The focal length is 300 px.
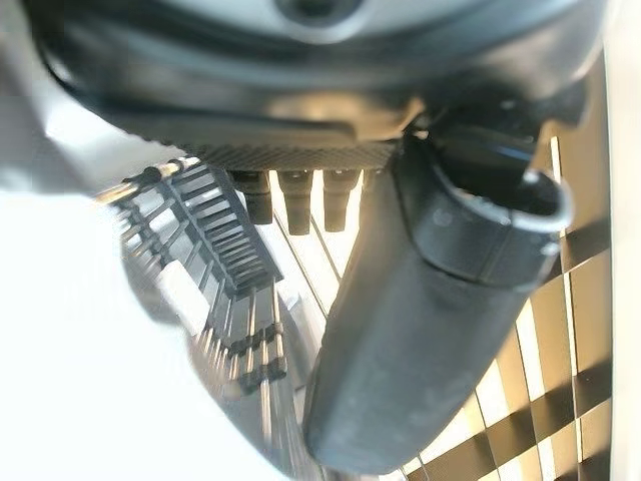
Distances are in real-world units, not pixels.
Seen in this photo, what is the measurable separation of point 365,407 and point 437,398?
0.052 ft

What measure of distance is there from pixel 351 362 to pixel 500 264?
1.42 inches

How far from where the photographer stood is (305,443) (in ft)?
0.29

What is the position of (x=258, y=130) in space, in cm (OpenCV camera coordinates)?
(-1.4, -2.5, 6.0)

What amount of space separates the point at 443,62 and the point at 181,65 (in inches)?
1.64

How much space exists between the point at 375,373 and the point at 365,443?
0.02m

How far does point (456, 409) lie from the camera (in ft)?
0.22

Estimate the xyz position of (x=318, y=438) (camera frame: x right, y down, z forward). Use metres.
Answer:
(-0.003, 0.048, 0.081)

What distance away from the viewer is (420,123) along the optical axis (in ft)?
0.18

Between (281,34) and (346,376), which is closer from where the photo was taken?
(281,34)

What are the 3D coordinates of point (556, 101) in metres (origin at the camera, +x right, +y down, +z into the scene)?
(0.040, -0.027, 0.054)

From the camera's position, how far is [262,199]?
0.16 meters

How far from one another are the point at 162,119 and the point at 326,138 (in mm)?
31

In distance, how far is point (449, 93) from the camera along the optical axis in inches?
1.98

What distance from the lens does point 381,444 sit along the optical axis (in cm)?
7.3

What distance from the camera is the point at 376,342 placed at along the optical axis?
0.199 feet

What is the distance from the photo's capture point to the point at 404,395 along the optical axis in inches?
2.54

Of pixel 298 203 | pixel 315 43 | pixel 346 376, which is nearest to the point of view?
pixel 315 43

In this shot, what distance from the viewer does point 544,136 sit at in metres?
0.06

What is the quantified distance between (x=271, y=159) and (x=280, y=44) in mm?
31

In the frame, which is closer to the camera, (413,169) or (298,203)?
(413,169)

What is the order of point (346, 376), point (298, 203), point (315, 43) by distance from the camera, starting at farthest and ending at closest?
point (298, 203) > point (346, 376) > point (315, 43)
